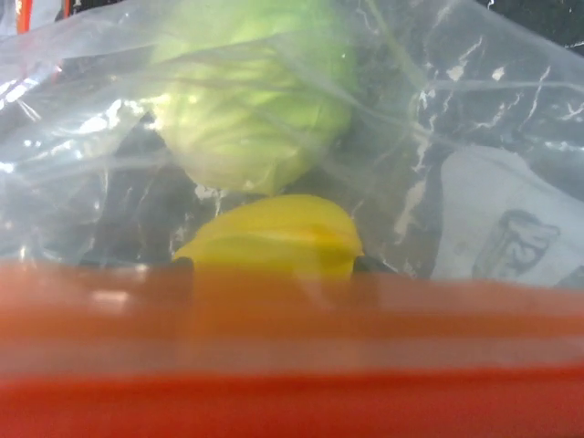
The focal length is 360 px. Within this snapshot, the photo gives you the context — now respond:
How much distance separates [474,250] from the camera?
17.1cm

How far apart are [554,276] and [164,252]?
0.668 feet

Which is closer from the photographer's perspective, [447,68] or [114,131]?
[447,68]

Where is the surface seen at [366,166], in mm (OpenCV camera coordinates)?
(40, -30, 194)

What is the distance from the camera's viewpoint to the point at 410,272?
0.178m

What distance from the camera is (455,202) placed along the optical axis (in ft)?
0.580

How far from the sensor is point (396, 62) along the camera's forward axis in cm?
20.0

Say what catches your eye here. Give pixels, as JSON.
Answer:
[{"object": "orange zip strip", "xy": [292, 365]}]

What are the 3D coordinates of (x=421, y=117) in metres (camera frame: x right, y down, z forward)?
(0.068, -0.056, 0.190)

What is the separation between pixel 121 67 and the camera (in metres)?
0.255

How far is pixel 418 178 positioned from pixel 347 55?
0.085 metres

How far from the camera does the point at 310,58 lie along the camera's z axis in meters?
0.212

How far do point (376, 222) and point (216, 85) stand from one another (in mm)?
126

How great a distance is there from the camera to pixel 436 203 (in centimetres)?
18.0

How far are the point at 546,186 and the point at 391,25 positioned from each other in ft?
0.398

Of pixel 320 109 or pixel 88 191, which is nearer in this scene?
pixel 320 109

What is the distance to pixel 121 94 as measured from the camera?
0.802 ft

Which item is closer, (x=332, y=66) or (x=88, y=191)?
(x=332, y=66)
